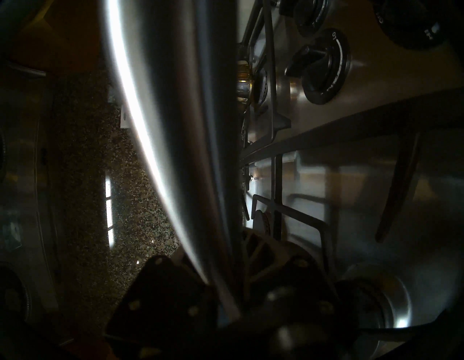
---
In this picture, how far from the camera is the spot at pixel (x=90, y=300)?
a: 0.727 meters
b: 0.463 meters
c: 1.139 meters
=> b: 0.463 meters
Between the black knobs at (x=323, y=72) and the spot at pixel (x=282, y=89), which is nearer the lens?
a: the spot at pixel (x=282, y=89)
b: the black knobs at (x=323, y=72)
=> b: the black knobs at (x=323, y=72)
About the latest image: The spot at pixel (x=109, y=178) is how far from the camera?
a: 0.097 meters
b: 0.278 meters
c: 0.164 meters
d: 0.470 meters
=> d: 0.470 meters
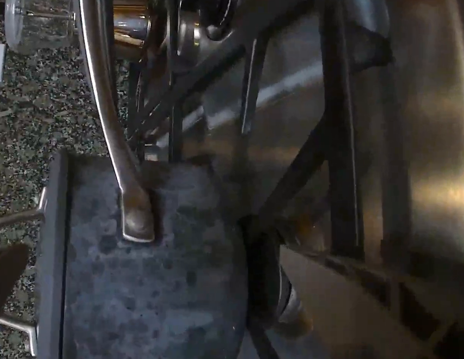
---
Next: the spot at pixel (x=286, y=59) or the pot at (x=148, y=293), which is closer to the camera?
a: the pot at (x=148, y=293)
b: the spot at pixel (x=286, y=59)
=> a: the pot at (x=148, y=293)
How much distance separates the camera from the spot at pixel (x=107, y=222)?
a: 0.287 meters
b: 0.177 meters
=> b: 0.177 meters
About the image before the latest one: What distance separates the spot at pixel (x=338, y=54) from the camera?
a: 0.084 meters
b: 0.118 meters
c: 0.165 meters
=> b: 0.118 meters
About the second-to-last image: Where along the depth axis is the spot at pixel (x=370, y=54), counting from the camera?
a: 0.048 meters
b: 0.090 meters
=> b: 0.090 meters
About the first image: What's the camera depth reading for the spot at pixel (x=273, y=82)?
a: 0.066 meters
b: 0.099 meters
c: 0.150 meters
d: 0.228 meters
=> d: 0.228 meters
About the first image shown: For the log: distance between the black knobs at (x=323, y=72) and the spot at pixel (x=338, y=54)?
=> 0.019 meters
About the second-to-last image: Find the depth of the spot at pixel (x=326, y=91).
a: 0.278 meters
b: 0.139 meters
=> b: 0.139 meters
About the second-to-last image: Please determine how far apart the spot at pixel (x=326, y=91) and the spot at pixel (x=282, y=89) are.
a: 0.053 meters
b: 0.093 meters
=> b: 0.093 meters
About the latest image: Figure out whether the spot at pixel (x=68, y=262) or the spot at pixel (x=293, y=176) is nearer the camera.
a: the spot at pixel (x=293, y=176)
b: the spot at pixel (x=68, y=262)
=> b: the spot at pixel (x=68, y=262)
